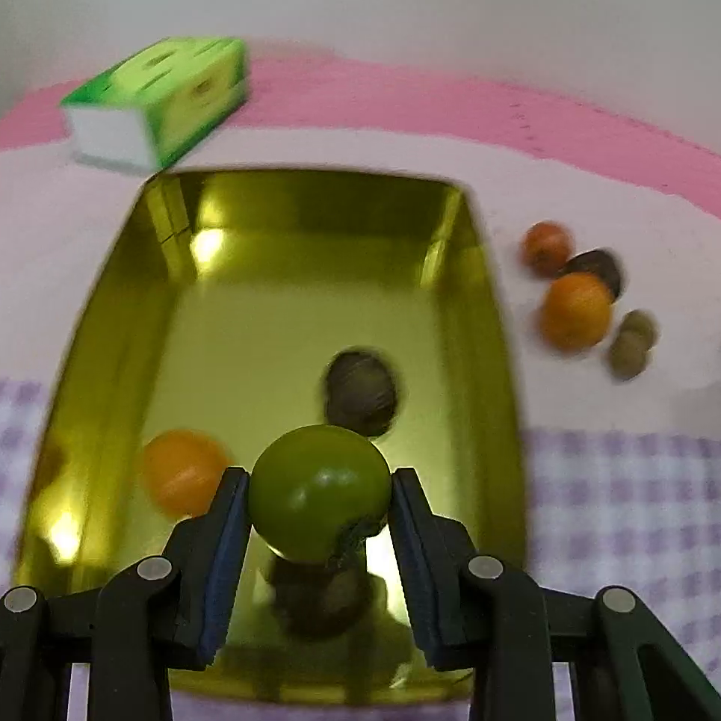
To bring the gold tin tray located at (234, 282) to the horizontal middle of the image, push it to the right.
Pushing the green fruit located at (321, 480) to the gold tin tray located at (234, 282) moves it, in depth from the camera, farther
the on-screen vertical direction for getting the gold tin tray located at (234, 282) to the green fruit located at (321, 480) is down
